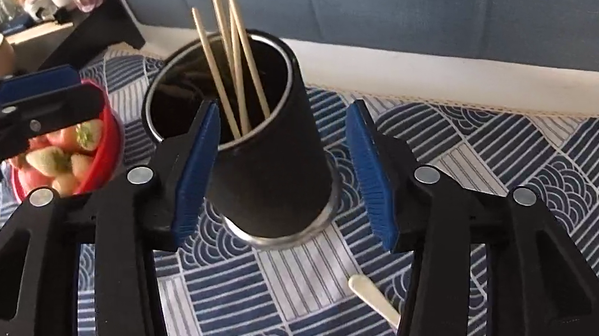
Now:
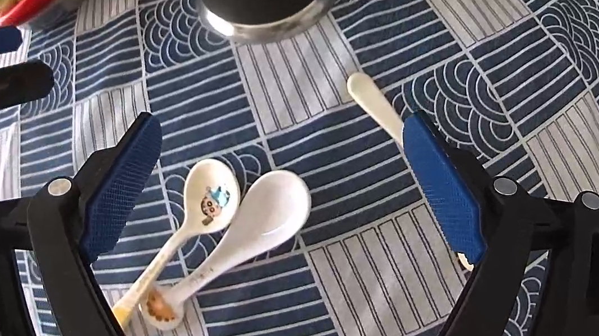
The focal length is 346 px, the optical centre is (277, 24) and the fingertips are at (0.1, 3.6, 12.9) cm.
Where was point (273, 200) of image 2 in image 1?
out of view
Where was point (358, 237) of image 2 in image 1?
out of view
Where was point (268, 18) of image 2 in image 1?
[283, 232]
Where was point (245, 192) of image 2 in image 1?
out of view
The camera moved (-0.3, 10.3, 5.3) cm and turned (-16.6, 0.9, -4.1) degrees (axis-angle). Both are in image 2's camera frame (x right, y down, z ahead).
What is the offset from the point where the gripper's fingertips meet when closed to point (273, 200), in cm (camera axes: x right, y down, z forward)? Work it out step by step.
Same point in image 1: out of view, so can't triangulate
Depth ≈ 16.4 cm
Right of the camera ≈ -0.2 cm
Down from the camera ≈ 9.2 cm
Offset = (right, down, depth) - fingertips = (-0.2, 9.2, 16.4) - (0.1, 3.6, 12.9) = (-0.3, 5.6, 3.5) cm
Is that point where the fingertips would close? no
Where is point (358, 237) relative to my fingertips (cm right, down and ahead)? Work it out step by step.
Same point in image 1: out of view, so can't triangulate
Depth ≈ 16.1 cm
Right of the camera ≈ 4.5 cm
Down from the camera ≈ 11.9 cm
Offset = (right, down, depth) - fingertips = (4.5, 11.9, 16.1) - (0.1, 3.6, 12.9) = (4.4, 8.3, 3.2) cm
Is that point where the fingertips would close? no
